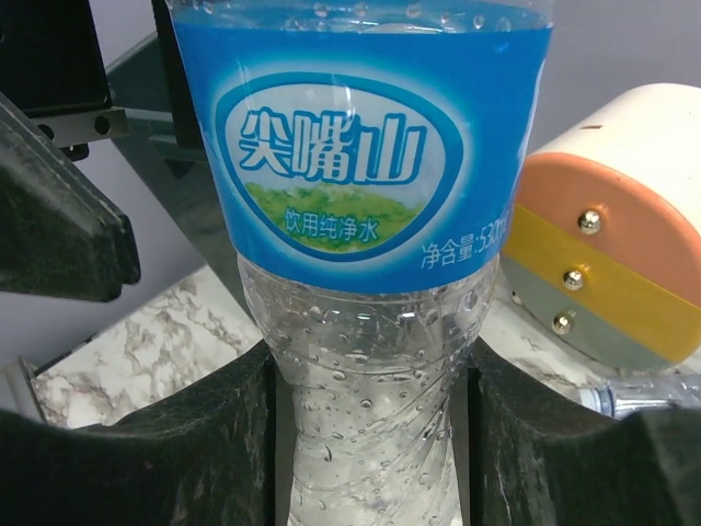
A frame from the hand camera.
pixel column 217, row 336 camera distance (centimetres): 65.3
pixel column 148, row 195 camera depth (centimetres): 68.7
range to pixel column 199, row 504 (centimetres): 6.6
pixel column 559, row 72 camera depth (centimetres): 60.0
range to pixel column 73, row 230 (centimetres): 7.0
lens-to-pixel column 369, row 115 distance (centimetres): 6.3
pixel column 73, row 230 → pixel column 148, row 195 length (centimetres): 66.8
